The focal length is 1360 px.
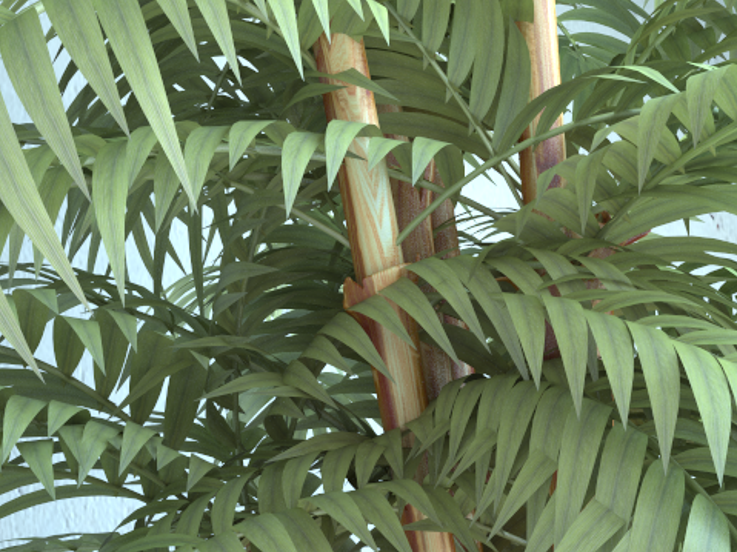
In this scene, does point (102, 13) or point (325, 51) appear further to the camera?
point (325, 51)

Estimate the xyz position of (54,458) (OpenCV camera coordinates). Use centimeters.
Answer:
(-38, 22, 167)

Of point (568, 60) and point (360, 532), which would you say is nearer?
point (360, 532)

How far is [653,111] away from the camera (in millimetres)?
508

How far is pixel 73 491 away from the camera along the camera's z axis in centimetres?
67

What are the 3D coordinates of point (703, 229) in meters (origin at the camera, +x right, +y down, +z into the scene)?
(0.46, -0.06, 1.89)

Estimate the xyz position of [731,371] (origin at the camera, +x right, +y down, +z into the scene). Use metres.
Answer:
(0.13, 0.03, 0.50)

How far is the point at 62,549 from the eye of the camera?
2.54 feet

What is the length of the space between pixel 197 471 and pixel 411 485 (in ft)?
0.35

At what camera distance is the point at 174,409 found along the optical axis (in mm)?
680

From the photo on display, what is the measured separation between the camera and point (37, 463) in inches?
21.5

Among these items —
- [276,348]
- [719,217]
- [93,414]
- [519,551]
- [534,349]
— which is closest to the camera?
[534,349]

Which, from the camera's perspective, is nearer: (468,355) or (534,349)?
(534,349)

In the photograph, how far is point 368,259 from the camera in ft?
2.09

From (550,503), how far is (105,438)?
19cm

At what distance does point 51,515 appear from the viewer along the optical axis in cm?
166

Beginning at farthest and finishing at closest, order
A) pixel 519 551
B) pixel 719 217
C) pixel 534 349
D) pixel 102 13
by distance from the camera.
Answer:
pixel 719 217 → pixel 519 551 → pixel 534 349 → pixel 102 13

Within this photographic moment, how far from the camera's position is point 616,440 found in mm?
509

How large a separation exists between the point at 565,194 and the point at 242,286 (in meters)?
0.19

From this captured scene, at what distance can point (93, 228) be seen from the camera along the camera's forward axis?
53cm

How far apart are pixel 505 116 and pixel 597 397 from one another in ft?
0.50

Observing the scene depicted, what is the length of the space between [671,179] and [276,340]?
0.86 ft

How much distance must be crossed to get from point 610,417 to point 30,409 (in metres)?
0.24
